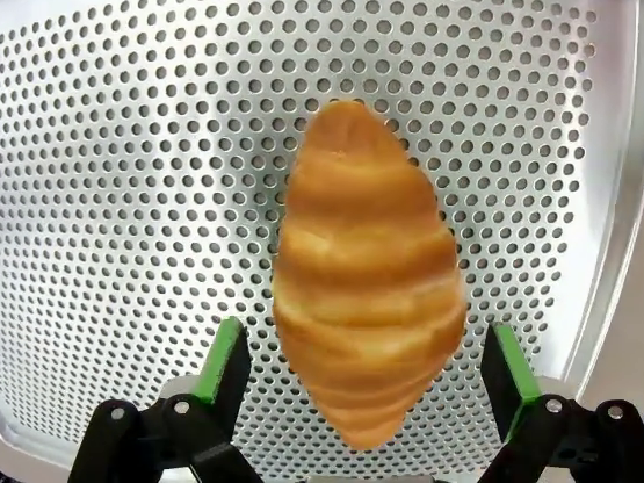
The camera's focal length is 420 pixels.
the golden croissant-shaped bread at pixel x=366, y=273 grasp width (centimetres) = 6
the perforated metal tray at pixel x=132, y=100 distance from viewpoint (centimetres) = 14
